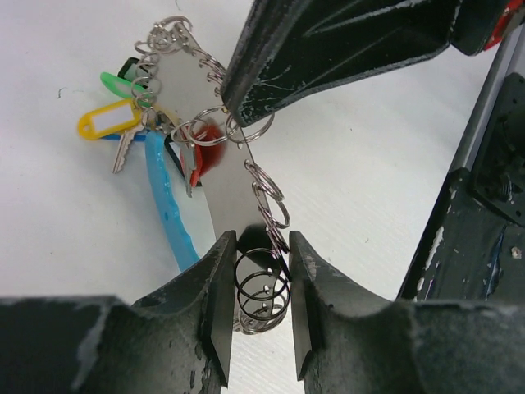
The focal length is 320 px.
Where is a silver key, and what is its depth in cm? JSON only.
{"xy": [126, 139], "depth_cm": 23.2}
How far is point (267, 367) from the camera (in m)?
0.216
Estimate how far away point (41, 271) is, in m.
0.197
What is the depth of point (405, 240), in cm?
28.0
